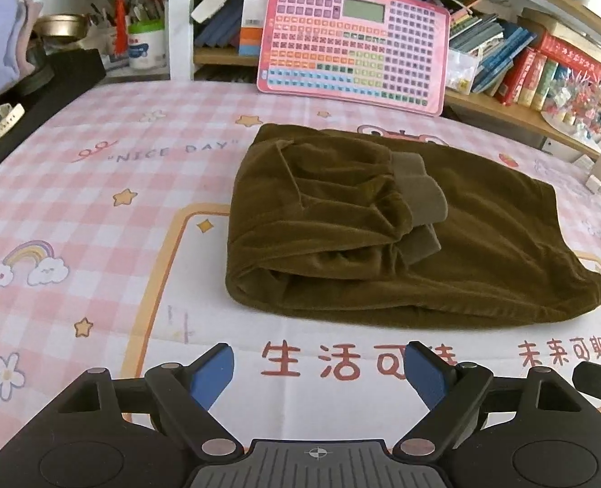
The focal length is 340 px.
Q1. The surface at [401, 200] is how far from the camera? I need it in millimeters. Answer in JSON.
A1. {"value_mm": 234}

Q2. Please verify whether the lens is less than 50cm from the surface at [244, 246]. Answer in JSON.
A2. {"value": true}

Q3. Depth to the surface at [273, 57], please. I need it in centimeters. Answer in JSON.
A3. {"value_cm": 47.3}

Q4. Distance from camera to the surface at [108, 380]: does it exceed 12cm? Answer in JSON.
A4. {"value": false}

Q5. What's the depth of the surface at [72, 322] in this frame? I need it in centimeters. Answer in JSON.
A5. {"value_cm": 19.7}

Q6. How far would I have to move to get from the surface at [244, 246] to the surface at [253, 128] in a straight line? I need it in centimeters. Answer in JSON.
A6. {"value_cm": 24.6}

